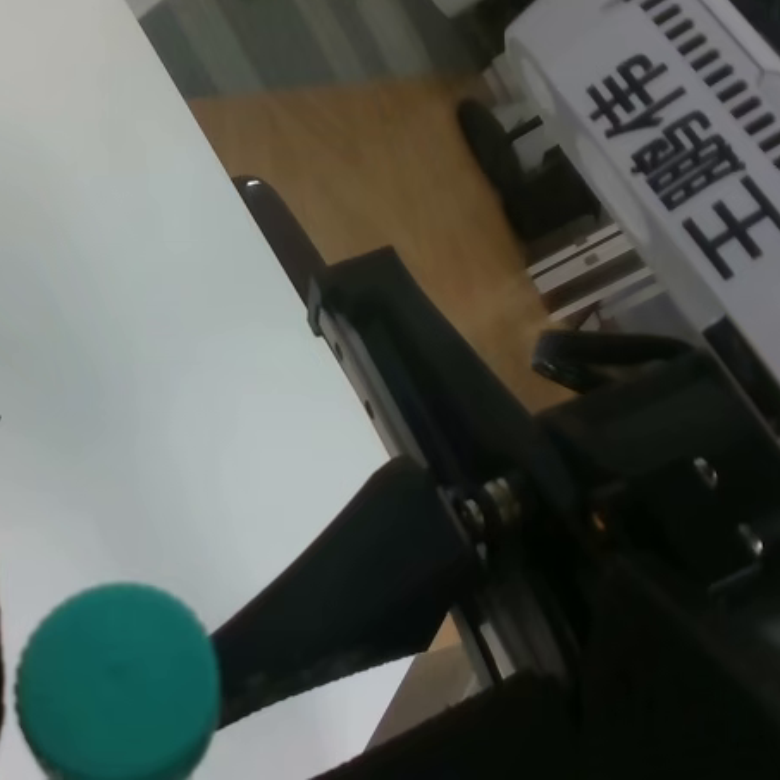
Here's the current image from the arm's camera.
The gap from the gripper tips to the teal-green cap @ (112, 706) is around 3 centimeters.
